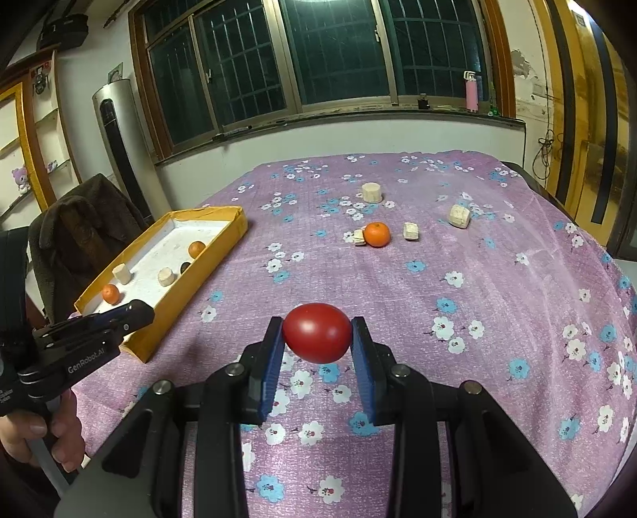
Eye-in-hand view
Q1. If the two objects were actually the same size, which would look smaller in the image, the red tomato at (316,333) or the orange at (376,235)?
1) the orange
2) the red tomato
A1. 1

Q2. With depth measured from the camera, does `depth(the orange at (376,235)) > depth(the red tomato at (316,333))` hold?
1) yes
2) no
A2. 1

